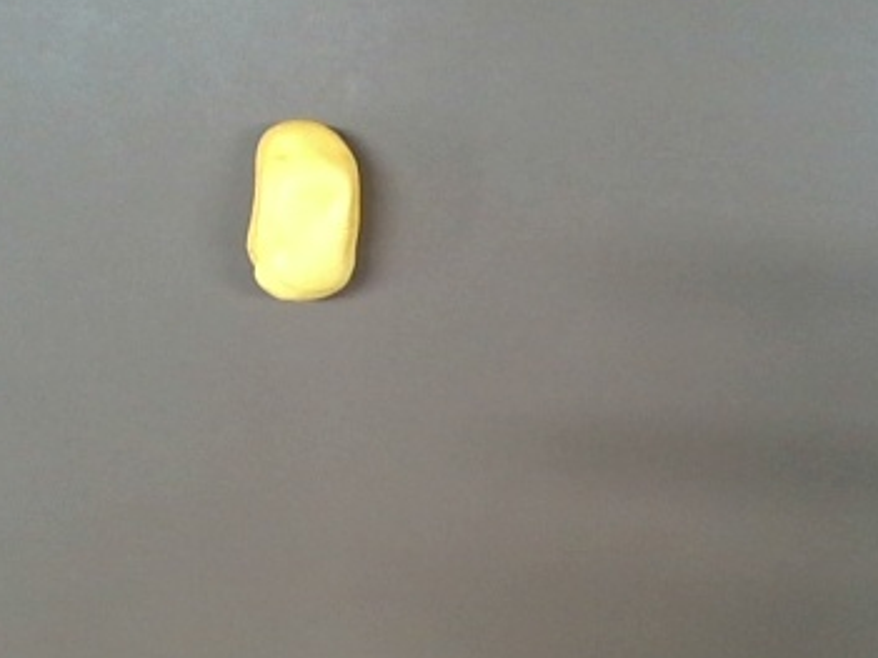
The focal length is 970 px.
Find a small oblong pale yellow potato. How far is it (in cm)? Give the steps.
Pixel: (306, 168)
Endpoints: (303, 121), (303, 298)
Size in the image = 298 - 121 = 177 px
Real size ≈ 9.1 cm
Distance from the camera = focal length · real size / size in the image = 970 · 9.1 / 177 = 49.9 cm
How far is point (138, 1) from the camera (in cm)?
51.4
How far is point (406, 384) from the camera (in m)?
0.567
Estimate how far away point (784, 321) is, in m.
0.545
